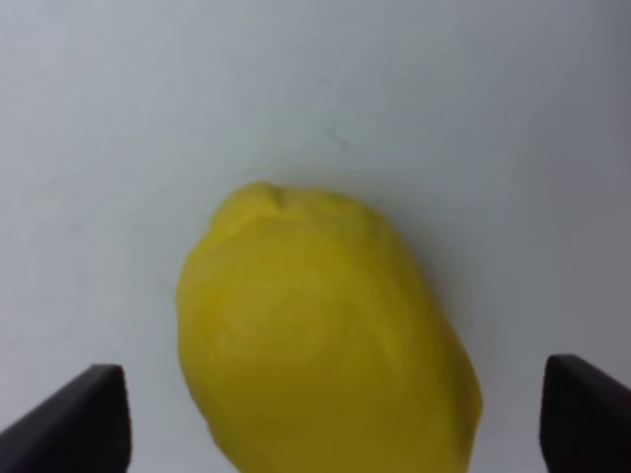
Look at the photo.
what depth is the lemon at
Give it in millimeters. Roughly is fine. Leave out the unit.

111

